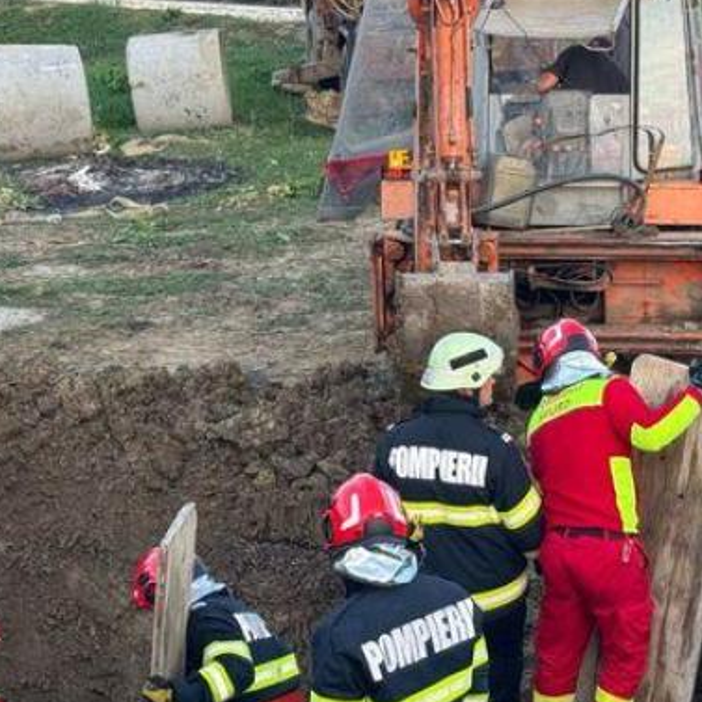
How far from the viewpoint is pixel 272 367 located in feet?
38.6

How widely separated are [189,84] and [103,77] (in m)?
2.71

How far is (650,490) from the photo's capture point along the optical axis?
8.12 m

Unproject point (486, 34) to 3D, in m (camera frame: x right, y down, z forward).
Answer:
(0.73, -1.71, 10.78)

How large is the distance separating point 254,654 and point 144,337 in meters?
5.29

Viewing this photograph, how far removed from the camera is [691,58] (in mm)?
10784

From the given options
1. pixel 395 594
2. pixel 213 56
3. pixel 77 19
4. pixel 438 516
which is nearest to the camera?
pixel 395 594

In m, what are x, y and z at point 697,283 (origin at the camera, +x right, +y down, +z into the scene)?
(1.77, -0.34, 10.19)

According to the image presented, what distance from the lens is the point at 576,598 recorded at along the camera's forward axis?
7.89 m

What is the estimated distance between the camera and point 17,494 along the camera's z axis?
35.0 ft

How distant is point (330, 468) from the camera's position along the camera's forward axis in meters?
10.4

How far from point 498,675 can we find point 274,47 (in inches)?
662

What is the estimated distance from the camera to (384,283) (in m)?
10.3

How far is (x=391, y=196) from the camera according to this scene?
10.3 m

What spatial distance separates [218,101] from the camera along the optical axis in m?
20.2

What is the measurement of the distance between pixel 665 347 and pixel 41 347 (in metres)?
4.16

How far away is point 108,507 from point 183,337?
7.03 ft

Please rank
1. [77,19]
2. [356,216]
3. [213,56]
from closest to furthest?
[356,216], [213,56], [77,19]

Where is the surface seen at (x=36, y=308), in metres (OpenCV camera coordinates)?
(-2.10, -0.29, 13.36)

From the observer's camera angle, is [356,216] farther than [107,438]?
Yes

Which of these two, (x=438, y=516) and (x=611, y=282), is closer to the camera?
(x=438, y=516)

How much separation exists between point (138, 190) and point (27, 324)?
5009mm
